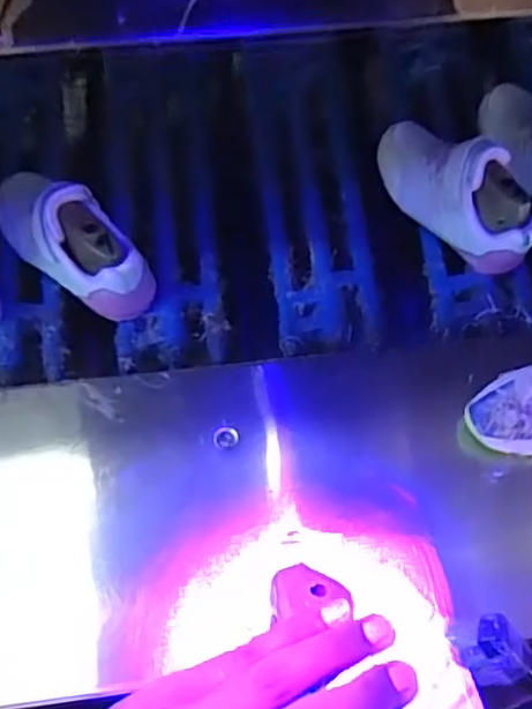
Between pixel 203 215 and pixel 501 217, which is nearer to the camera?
pixel 501 217

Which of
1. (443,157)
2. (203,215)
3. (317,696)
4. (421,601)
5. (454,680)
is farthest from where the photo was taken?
(203,215)

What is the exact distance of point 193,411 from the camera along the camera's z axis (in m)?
0.566

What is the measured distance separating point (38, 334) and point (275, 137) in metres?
0.304

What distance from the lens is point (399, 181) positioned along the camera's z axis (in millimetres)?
660

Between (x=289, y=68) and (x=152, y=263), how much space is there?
264 mm

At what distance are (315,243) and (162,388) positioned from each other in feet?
0.691

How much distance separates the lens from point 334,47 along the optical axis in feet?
2.560

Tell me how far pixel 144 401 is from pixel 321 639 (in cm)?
36.1

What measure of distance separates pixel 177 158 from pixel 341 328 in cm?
25.6

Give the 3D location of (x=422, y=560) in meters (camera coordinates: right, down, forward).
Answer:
(0.067, 0.088, 0.280)

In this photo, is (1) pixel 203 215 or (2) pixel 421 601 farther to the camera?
(1) pixel 203 215

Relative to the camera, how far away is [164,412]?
57.1 centimetres

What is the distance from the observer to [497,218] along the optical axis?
602mm

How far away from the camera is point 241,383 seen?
569mm

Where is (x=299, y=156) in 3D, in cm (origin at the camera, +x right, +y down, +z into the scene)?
(3.8, -19.2, 73.4)

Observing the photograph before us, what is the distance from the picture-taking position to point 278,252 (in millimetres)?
666

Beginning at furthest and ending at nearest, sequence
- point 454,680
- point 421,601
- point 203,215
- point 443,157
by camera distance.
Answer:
point 203,215, point 443,157, point 421,601, point 454,680

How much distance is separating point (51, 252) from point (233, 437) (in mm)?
220

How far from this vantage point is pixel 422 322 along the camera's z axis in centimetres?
62.6

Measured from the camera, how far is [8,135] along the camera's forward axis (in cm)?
76.6

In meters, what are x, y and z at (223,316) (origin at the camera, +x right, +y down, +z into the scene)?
(-0.035, -0.030, 0.641)

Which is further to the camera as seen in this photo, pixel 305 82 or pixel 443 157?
pixel 305 82
